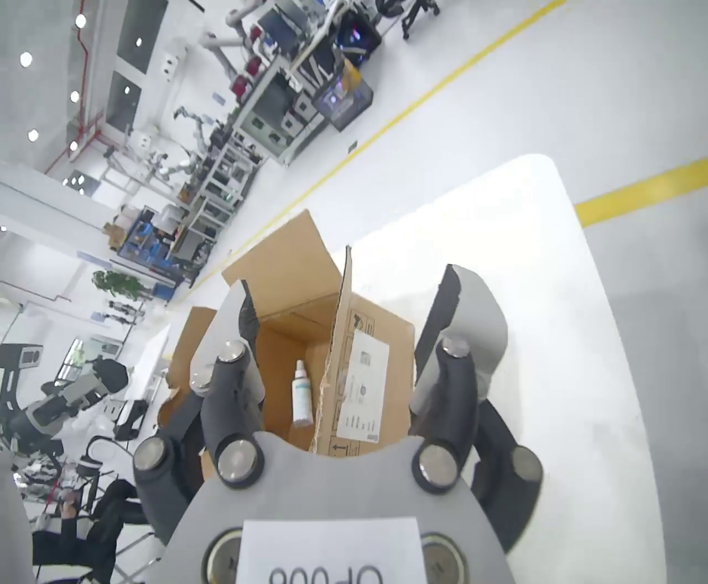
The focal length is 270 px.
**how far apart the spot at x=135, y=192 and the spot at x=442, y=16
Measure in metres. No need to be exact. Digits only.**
5.7

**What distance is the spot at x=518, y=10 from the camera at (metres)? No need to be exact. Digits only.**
1.2

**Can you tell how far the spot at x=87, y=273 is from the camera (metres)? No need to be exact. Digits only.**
4.9

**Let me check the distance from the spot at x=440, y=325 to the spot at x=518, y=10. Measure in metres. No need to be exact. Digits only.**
2.1

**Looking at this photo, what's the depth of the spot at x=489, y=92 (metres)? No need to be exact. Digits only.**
1.2

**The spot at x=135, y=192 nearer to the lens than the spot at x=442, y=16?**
No

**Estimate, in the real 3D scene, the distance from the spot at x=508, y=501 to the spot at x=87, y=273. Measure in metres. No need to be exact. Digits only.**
6.9

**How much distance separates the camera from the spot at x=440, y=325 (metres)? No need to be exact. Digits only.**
0.1

